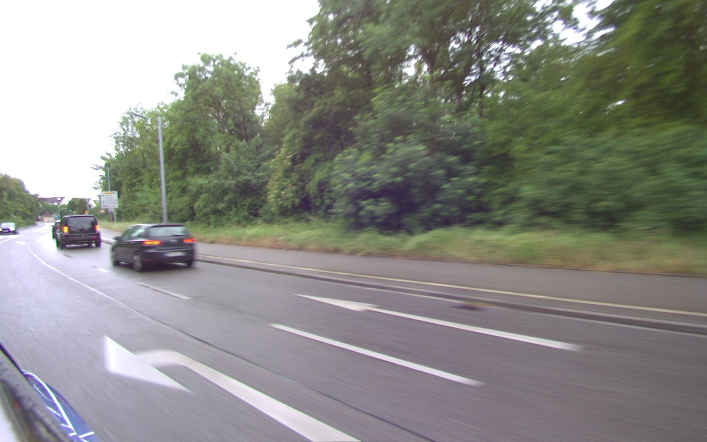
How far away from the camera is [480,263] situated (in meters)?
9.52

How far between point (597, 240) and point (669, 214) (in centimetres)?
141

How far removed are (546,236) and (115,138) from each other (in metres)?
57.4

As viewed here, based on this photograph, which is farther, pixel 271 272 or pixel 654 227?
pixel 271 272

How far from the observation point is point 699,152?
29.3ft

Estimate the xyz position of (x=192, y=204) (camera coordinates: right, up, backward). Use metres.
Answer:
(-12.28, 1.14, -29.08)

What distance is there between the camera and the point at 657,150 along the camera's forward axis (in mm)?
9491

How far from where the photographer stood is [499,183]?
12594mm

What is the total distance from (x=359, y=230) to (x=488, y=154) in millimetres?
6041

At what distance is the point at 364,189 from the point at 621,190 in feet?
24.4

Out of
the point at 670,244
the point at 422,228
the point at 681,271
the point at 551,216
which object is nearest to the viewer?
the point at 681,271

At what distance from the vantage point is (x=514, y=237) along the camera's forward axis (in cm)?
965

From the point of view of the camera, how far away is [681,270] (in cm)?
703

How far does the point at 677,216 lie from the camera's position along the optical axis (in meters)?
7.90

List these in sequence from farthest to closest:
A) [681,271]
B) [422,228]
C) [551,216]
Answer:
[422,228], [551,216], [681,271]

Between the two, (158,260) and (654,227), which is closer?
(654,227)

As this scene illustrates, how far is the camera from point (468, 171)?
41.9 feet

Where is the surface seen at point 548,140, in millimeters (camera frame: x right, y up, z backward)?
(6140, 2342, -11230)

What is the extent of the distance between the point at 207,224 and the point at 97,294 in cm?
1773

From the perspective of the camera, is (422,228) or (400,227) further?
(400,227)

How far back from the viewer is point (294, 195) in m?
20.4

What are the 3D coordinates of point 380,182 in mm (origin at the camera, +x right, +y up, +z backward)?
(1176, 1302, -13354)

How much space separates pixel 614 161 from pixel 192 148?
115ft
